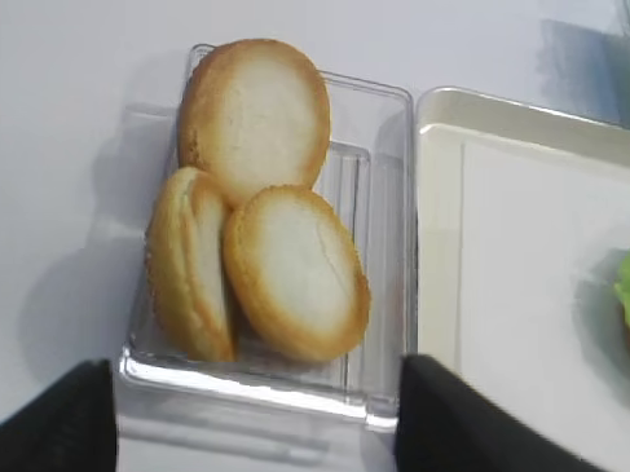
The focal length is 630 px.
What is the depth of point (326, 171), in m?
0.401
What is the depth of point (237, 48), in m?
0.330
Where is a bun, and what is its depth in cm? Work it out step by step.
Location: (291, 259)
Endpoints: (257, 194), (338, 356)
Size in the image = √((338 − 257)² + (356 − 194)²) = 181 px
True size ≈ 9.0 cm
Distance = focal length × true size ÷ size in the image = 630 × 9.0 ÷ 181 = 31.3 cm
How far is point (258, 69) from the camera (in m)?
0.336
